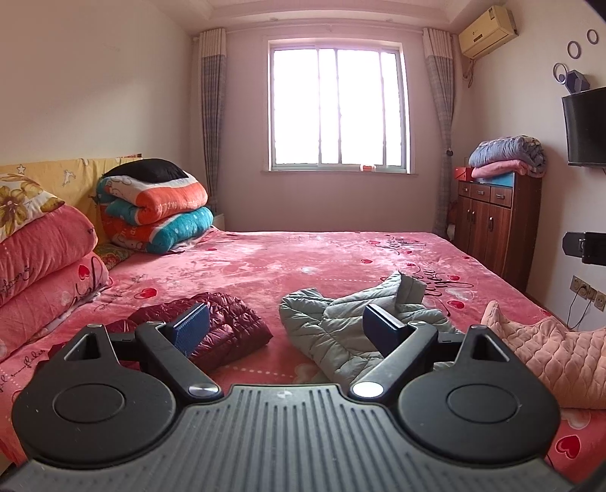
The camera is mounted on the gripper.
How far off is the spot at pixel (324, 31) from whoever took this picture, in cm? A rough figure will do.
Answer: Roughly 220 cm.
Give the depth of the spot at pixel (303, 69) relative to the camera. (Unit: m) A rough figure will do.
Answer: Roughly 2.46 m.
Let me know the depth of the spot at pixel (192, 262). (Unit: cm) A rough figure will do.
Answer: Roughly 127 cm.
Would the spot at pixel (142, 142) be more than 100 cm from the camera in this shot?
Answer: Yes.
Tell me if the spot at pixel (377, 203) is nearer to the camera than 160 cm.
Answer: No.
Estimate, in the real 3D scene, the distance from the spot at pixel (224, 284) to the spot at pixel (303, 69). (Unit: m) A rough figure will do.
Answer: Roughly 2.41 m.
